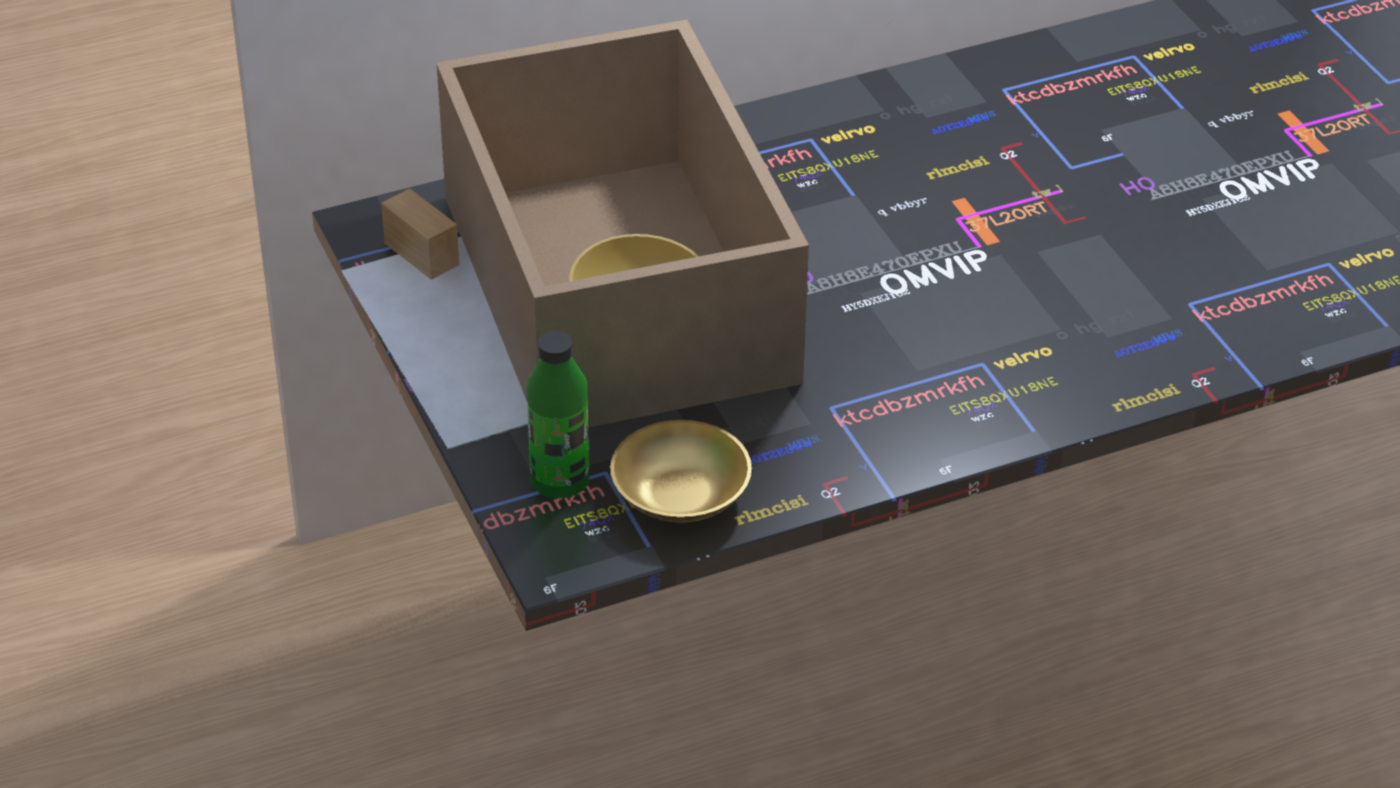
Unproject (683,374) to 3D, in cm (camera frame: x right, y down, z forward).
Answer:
(-1.5, -1.8, 267.4)

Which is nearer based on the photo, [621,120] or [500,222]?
[500,222]

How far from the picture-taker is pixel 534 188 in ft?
9.68

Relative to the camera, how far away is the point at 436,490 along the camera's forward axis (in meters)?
3.53

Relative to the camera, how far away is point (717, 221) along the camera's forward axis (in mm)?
2874

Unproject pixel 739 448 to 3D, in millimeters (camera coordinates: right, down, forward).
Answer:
(36, 50, 2613)

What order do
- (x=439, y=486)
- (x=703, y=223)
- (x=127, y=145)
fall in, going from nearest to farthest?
(x=703, y=223) < (x=439, y=486) < (x=127, y=145)

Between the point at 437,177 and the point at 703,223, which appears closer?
the point at 703,223

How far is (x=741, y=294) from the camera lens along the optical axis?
263.0 centimetres

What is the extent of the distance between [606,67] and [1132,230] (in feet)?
1.84

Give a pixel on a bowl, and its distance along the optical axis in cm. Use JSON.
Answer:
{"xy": [680, 470], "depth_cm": 263.2}

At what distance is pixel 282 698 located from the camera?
130.09 inches

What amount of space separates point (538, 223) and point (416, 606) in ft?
2.26

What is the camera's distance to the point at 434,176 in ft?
10.55

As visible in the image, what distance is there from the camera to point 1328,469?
360.4 centimetres

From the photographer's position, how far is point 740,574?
3.46 metres

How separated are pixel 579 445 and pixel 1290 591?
121.0 cm

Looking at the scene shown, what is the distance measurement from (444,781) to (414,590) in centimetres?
30.5
